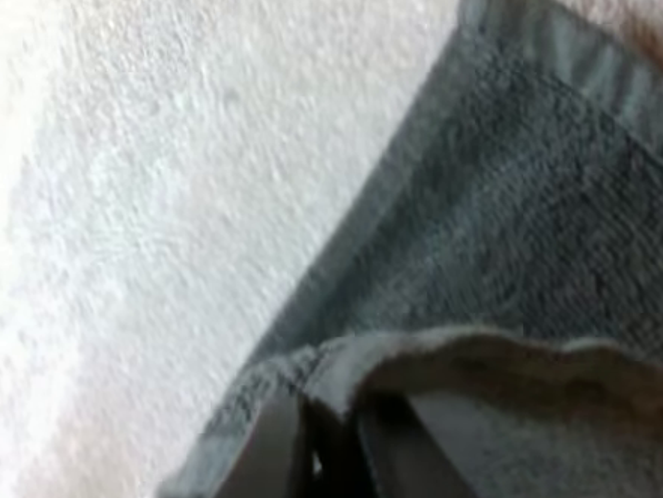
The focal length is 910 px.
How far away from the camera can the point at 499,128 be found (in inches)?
8.62

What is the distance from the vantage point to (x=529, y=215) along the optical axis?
214mm

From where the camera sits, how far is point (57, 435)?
0.409 m

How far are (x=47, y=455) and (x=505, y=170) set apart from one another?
0.289m

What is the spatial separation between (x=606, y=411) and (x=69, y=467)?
0.905 ft

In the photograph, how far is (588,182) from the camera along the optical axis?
204 mm

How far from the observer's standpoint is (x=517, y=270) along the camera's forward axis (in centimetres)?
21.6

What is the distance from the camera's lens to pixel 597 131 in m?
0.201

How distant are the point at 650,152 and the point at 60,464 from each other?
311mm

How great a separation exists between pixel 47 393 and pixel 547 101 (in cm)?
28.9

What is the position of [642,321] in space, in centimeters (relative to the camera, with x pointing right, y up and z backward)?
(6.6, -1.5, -19.9)

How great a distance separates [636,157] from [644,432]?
0.191 ft

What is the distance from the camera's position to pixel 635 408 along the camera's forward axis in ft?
0.651

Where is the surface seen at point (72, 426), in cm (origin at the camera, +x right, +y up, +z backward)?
(-11.3, -7.8, -39.7)

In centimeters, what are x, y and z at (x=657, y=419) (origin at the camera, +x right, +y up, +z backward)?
(6.9, -3.6, -19.7)

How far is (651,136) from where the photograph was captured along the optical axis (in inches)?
7.54

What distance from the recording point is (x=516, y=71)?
0.701 feet
